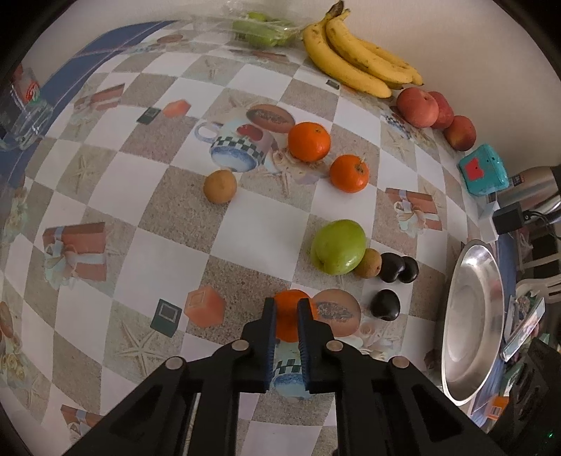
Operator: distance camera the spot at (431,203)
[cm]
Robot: 23.5 centimetres.
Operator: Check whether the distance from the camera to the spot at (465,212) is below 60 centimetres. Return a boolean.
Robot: True
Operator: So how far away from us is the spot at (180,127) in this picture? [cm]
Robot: 17.2 centimetres.
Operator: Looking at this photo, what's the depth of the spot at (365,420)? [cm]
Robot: 4.2 centimetres.
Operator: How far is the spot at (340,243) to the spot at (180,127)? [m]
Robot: 0.185 metres.
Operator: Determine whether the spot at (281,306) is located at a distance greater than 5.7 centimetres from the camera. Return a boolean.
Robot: True
